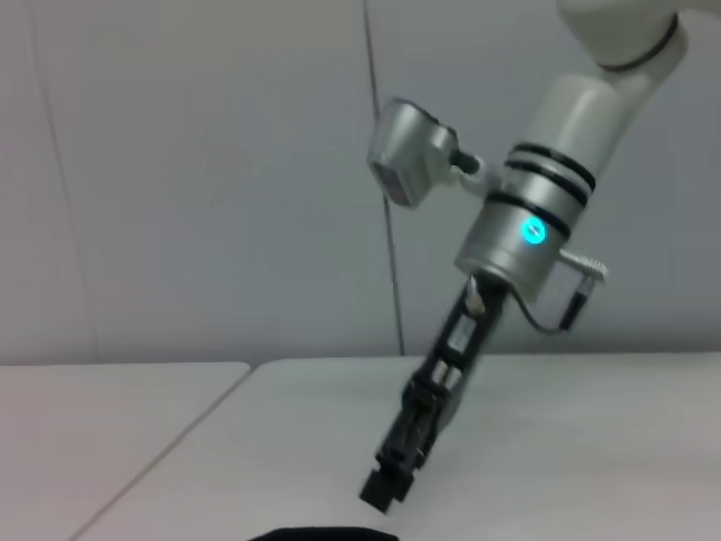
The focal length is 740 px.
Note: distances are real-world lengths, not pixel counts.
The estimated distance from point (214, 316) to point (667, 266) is 46 cm.
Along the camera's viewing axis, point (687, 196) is 67 cm out.
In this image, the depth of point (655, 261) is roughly 70 cm.
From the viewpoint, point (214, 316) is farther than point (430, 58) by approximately 13 cm.
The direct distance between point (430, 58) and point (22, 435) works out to 51 cm.
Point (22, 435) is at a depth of 68 cm.
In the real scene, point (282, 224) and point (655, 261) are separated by 36 cm, point to point.
